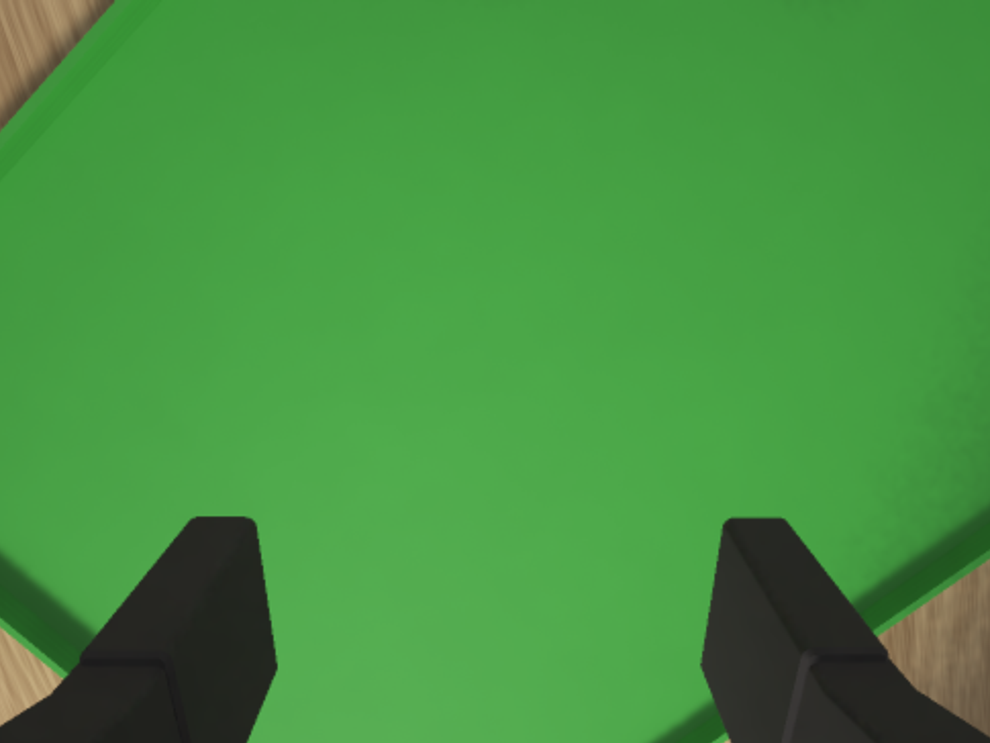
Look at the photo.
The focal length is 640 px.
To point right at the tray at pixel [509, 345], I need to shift 0.4 centimetres to the right and 0.8 centimetres up.
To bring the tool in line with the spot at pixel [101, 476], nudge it left.
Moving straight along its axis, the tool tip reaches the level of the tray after 9.0 centimetres.
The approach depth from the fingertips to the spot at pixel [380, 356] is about 9.0 centimetres.
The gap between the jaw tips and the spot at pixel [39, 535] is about 16.2 centimetres.
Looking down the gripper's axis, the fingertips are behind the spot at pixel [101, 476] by 8.8 centimetres.
